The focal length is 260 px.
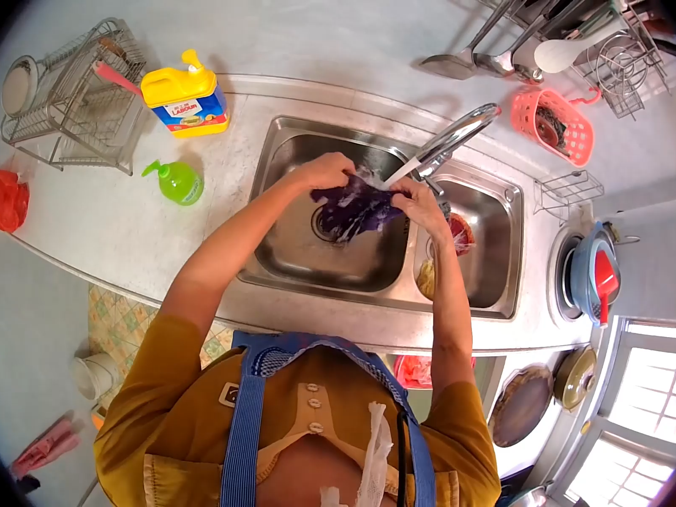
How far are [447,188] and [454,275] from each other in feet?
1.699

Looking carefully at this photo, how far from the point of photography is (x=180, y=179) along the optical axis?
0.437 meters

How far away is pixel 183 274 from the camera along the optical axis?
0.884ft

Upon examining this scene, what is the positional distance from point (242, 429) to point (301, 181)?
301 millimetres

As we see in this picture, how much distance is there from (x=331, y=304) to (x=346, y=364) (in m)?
0.252

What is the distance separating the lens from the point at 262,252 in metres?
0.686

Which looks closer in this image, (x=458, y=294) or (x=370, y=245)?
(x=458, y=294)

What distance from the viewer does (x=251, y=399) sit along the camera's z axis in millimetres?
192

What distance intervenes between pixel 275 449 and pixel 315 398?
7.5cm

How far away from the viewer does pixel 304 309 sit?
53.5 centimetres

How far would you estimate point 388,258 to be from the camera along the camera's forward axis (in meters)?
0.717

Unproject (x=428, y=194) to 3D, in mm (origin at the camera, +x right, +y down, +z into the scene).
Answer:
(149, -97, 405)

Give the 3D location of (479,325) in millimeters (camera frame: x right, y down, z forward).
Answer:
(366, 189, 586)

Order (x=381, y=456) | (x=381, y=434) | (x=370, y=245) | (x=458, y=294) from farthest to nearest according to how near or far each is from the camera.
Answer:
1. (x=370, y=245)
2. (x=458, y=294)
3. (x=381, y=434)
4. (x=381, y=456)

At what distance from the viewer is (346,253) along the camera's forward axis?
794 millimetres

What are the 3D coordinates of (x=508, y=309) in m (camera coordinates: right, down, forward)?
(0.497, 0.165, 0.626)

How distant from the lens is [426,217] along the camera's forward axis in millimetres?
396

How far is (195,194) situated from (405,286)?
0.533m

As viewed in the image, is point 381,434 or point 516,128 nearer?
point 381,434

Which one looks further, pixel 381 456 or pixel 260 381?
pixel 260 381

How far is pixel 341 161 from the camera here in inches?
15.56

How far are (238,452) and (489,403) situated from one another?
813 millimetres

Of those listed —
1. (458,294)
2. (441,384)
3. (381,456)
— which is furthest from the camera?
(458,294)
